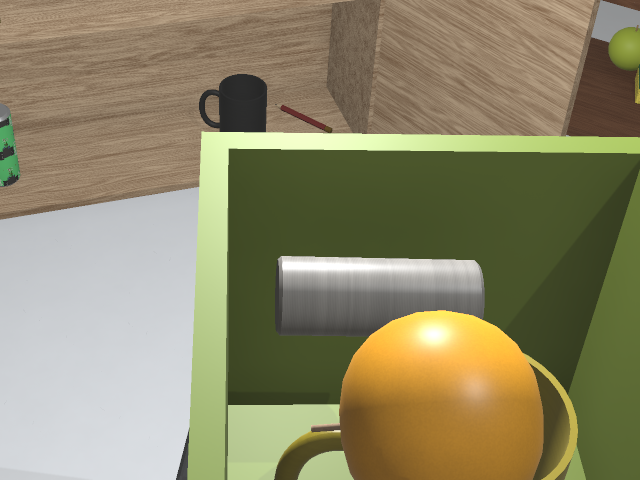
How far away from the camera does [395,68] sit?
176.6 cm

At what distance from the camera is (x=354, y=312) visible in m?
0.451

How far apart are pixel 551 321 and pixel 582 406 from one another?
0.050 m

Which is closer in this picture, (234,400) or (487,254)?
(487,254)

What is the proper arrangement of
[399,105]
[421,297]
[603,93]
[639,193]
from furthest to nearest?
[399,105], [603,93], [639,193], [421,297]

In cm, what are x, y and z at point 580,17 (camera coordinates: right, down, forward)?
(33.7, -28.8, 144.5)

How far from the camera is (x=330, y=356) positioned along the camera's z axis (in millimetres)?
554

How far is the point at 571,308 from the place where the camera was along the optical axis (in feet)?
1.772

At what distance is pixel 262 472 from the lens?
546 millimetres

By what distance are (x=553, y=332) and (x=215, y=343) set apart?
8.91 inches

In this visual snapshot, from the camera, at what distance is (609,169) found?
0.482 metres

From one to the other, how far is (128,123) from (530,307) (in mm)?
1487

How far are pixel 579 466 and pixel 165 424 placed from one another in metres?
0.990

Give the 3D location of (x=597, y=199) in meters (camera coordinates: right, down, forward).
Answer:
(0.123, -0.018, 0.493)

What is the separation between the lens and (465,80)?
165.8 centimetres

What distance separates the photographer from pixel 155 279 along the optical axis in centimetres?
168.1
